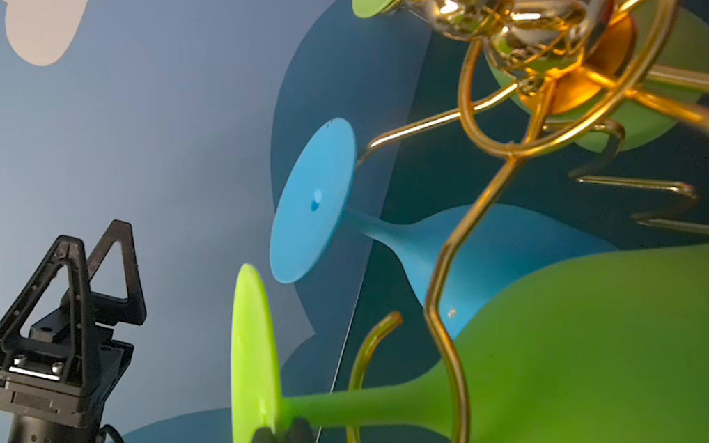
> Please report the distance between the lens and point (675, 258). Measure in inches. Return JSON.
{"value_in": 5.9}
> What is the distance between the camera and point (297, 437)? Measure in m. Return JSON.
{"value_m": 0.088}
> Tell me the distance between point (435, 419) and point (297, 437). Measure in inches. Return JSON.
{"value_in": 1.8}
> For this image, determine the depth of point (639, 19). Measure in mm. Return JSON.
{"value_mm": 139}
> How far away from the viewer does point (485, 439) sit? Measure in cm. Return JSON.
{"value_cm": 12.8}
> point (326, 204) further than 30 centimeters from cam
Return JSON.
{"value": false}
